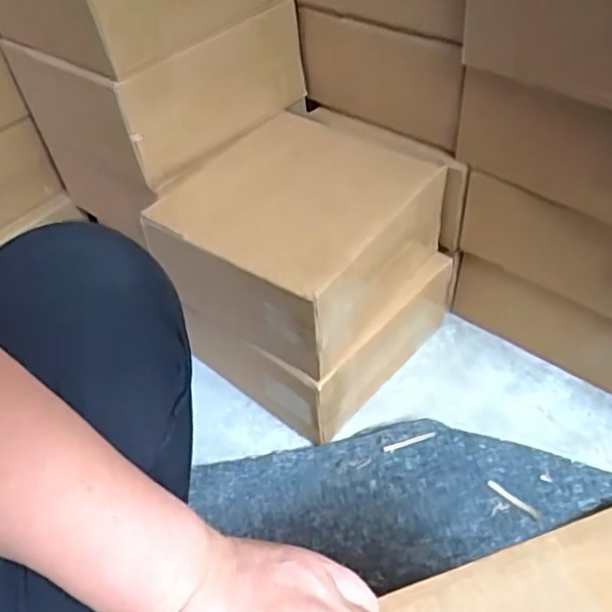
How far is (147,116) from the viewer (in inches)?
26.29

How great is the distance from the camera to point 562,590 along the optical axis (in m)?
0.392

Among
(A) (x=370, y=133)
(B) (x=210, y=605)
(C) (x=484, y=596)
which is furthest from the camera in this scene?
(A) (x=370, y=133)

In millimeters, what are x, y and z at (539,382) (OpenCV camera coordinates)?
(292, 96, 821)

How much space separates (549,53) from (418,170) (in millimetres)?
165

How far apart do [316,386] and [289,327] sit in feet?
0.242

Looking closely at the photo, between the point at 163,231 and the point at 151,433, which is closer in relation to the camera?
the point at 151,433

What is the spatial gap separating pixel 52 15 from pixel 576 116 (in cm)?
49.6

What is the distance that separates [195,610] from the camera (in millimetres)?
312

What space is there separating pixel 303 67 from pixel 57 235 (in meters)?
0.491

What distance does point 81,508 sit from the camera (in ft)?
0.945

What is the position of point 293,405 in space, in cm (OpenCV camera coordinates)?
(-1.4, 11.5, 76.0)

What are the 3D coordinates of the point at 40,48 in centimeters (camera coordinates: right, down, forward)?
(-27.3, -26.5, 67.2)

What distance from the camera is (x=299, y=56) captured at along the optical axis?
761mm

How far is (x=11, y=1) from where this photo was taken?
2.154 feet

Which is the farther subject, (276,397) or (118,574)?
(276,397)

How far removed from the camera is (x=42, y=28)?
0.647 meters

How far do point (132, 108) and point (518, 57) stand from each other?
381 mm

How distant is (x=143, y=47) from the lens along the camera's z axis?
65.7 centimetres

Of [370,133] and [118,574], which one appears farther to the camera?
[370,133]

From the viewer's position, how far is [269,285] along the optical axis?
61.7 centimetres

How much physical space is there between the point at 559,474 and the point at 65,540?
563 mm

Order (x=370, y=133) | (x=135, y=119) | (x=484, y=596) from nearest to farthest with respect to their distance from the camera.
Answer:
(x=484, y=596) → (x=135, y=119) → (x=370, y=133)
